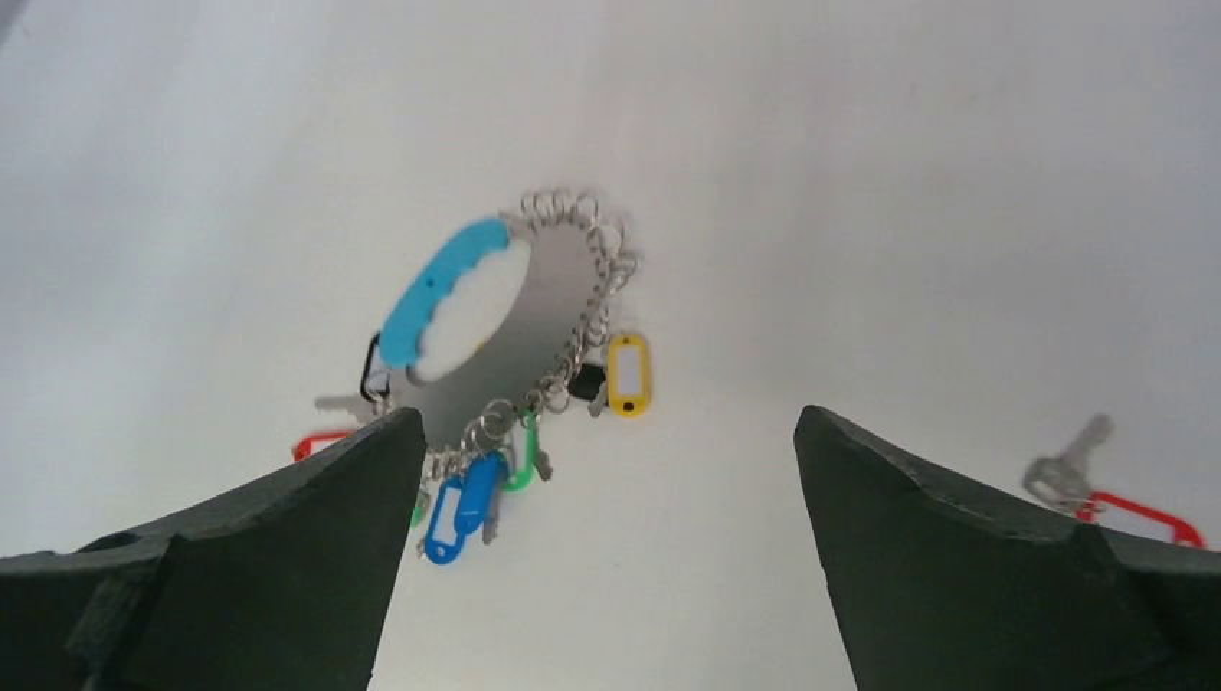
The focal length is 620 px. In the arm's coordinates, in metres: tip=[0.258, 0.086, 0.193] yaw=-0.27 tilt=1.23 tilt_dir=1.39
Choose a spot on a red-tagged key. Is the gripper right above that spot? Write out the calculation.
Red-tagged key: at (1112, 511)
Spot straight below the gripper: (699, 493)
Offset right in the image ≈ 0.187 m
Offset up in the image ≈ -0.015 m
Image right, in the arm's axes = (cos(yaw), sin(yaw)) = (cos(-0.27), sin(-0.27)) = (0.964, -0.267)
Image up, in the arm's axes = (-sin(yaw), cos(yaw)) = (0.267, 0.964)
Move = offset right · image right + offset up · image up = 0.187 · (0.964, -0.267) + (-0.015) · (0.267, 0.964) = (0.176, -0.064) m
New position = tip + move = (0.258, 0.086) + (0.176, -0.064) = (0.434, 0.022) m
Length of the move = √(0.176² + (-0.064)²) = 0.187 m
Lined up (within 0.02 m)? 0.187 ≥ 0.02, so no
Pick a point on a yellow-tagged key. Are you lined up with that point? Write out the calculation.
Yellow-tagged key: at (629, 395)
Spot straight below the gripper: (699, 493)
Offset right in the image ≈ -0.036 m
Offset up in the image ≈ 0.054 m
Image right, in the arm's axes = (cos(yaw), sin(yaw)) = (cos(-0.27), sin(-0.27)) = (0.964, -0.267)
Image up, in the arm's axes = (-sin(yaw), cos(yaw)) = (0.267, 0.964)
Move = offset right · image right + offset up · image up = -0.036 · (0.964, -0.267) + 0.054 · (0.267, 0.964) = (-0.020, 0.062) m
New position = tip + move = (0.258, 0.086) + (-0.020, 0.062) = (0.238, 0.148) m
Length of the move = √((-0.020)² + 0.062²) = 0.065 m
Lined up (within 0.02 m)? 0.065 ≥ 0.02, so no
